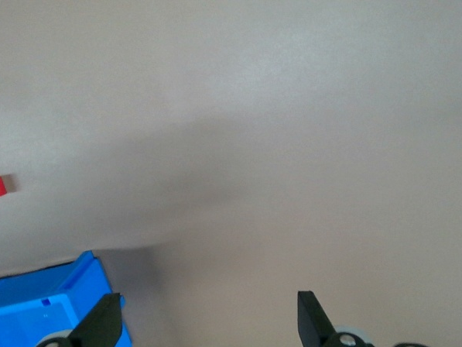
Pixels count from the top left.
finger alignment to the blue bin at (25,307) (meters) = 0.30 to the left, 0.16 down
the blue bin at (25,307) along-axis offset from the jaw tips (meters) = 0.28
